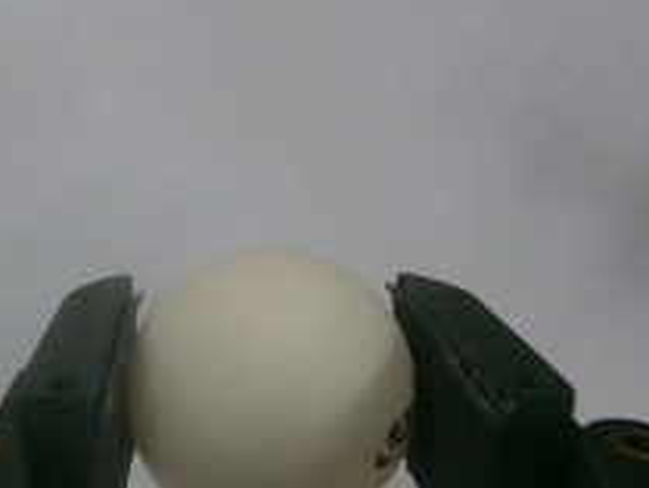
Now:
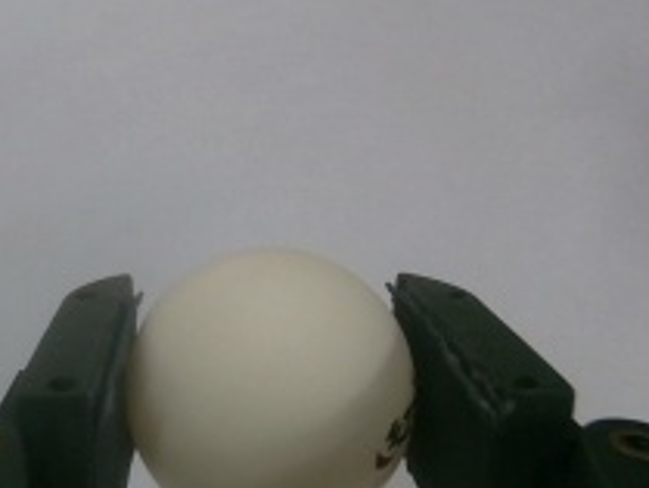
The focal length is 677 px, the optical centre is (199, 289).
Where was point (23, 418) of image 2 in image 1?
on the gripper
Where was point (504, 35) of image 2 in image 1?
[346, 32]
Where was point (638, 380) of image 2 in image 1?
hidden
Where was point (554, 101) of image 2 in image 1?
[406, 105]
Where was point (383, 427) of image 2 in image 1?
on the gripper
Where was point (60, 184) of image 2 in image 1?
out of view
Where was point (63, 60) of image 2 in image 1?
out of view
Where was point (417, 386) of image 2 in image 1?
on the gripper
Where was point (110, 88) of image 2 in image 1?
out of view
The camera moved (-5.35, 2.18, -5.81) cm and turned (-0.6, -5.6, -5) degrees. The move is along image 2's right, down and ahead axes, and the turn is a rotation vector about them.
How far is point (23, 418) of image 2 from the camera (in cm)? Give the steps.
In image 1: it moves with the camera, so can't triangulate
Estimated depth ~ 6.4 cm
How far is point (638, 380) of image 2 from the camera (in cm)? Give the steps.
In image 1: hidden, so can't triangulate
Estimated depth ~ 25.5 cm
